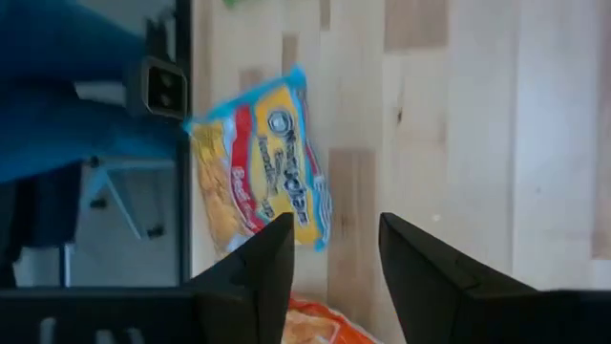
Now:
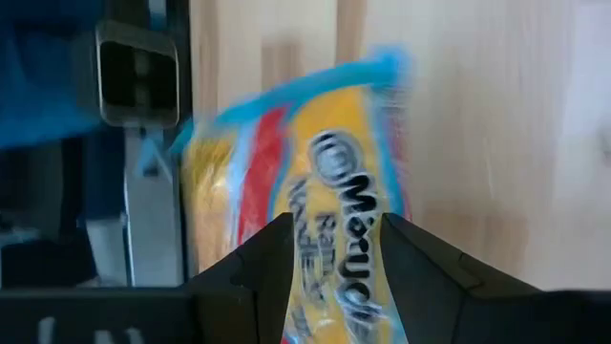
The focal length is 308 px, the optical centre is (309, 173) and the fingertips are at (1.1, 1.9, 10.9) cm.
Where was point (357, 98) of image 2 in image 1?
[286, 91]
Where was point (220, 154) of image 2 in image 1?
[215, 135]
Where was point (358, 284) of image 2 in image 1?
[293, 179]
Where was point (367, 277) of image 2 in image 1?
[297, 175]
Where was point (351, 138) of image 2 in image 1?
[286, 111]
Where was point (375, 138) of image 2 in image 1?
[297, 110]
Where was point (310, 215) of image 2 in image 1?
[271, 153]
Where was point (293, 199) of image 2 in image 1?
[261, 146]
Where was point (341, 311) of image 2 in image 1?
[287, 195]
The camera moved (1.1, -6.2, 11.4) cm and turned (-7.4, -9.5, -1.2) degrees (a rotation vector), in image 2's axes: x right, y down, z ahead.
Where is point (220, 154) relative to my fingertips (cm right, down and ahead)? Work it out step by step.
Same point in image 1: (215, 135)
Lens distortion: small
Without the rotation = (215, 135) rotated by (7.4, 9.5, 1.2) degrees = (268, 94)
Shift in y = 94 − 154 = -60 px
Pixels from centre = 94 − 173 = -79 px
Depth = (focal length × move down − pixels from centre × move ahead) ÷ shift = (308 × (-6.2) − (-79) × 11.4) ÷ (-60) = (-1909.6 − (-900.6)) ÷ (-60) = -1009 ÷ (-60) = 16.8 cm
Right of the camera = (x − centre x) × depth ÷ focal length = (220 − 309) × 16.8 ÷ 308 = -4.9 cm
Down from the camera = (y − centre y) × depth ÷ focal length = (154 − 173) × 16.8 ÷ 308 = -1.0 cm
Offset = (right, down, depth) − fingertips = (-4.9, -1.0, 16.8) − (1.1, 1.9, 10.9) = (-6.0, -2.9, 5.9) cm
Would closing now pinch that exact spot? no
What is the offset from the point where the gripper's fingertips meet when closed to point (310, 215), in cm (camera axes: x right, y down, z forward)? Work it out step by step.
Same point in image 1: (271, 153)
Lens distortion: small
Without the rotation = (271, 153) rotated by (7.4, 9.5, 1.2) degrees = (323, 112)
Shift in y = 112 − 215 = -103 px
Pixels from centre = 112 − 173 = -61 px
Depth = (focal length × move down − pixels from centre × move ahead) ÷ shift = (308 × (-6.2) − (-61) × 11.4) ÷ (-103) = (-1909.6 − (-695.4)) ÷ (-103) = -1214.2 ÷ (-103) = 11.8 cm
Right of the camera = (x − centre x) × depth ÷ focal length = (310 − 309) × 11.8 ÷ 308 = 0.0 cm
Down from the camera = (y − centre y) × depth ÷ focal length = (215 − 173) × 11.8 ÷ 308 = 1.6 cm
Offset = (right, down, depth) − fingertips = (0.0, 1.6, 11.8) − (1.1, 1.9, 10.9) = (-1.1, -0.3, 0.9) cm
Would closing now pinch that exact spot? maybe
